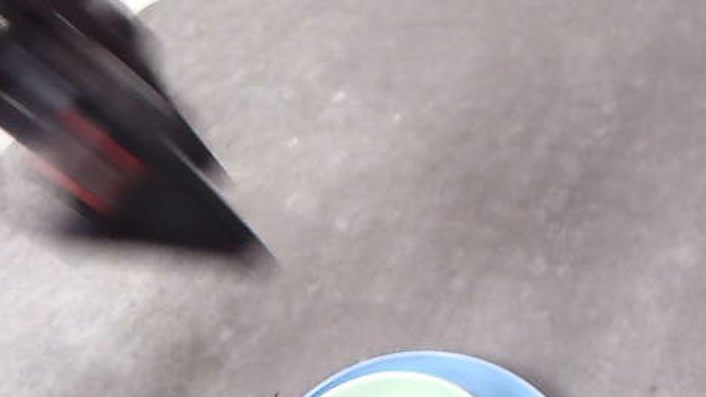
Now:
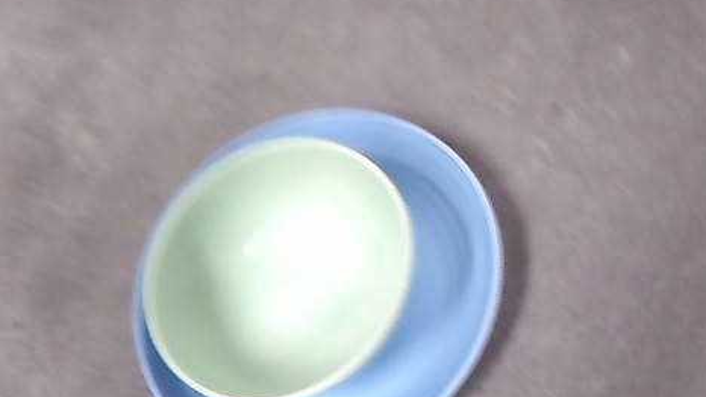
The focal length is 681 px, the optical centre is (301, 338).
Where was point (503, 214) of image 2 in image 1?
out of view
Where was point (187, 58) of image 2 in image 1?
[325, 283]
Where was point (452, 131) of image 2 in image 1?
[555, 389]
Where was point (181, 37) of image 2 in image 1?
[323, 265]
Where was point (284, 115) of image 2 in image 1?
[403, 346]
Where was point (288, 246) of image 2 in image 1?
out of view
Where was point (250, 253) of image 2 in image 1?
out of view
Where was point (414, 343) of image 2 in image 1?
out of view
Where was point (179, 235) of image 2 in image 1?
out of view
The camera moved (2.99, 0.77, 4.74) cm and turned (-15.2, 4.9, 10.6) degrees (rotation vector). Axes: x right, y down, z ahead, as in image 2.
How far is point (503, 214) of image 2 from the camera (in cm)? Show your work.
In image 1: out of view, so can't triangulate
Depth ≈ 35.8 cm
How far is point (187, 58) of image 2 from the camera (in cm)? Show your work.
In image 1: (325, 283)
Lens distortion: small
Corrected for the turn = (325, 283) rotated by (15.2, -4.9, -10.6) degrees = (238, 95)
Shift in x = 238 − 187 = 51 px
Pixels from centre = 238 − 301 = -63 px
Depth = (focal length × move right − pixels from centre × move ahead) ÷ shift = (681 × 2.99 − (-63) × 4.74) ÷ 51 = (2036.19 − (-298.62)) ÷ 51 = 2334.81 ÷ 51 = 45.8 cm
